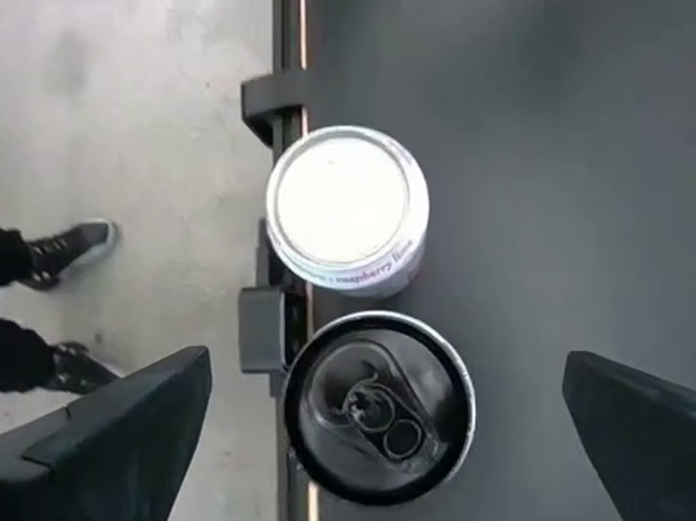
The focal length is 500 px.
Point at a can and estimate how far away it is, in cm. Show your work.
Location: (348, 192)
Edge pixels: (348, 126), (348, 293)
Size in pixels = 293 − 126 = 167 px
Real size ≈ 6.1 cm
Distance from the camera = focal length × real size / size in pixels = 500 × 6.1 / 167 = 18.3 cm
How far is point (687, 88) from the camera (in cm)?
28.3
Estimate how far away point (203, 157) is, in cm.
115.8
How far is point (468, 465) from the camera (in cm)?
27.6
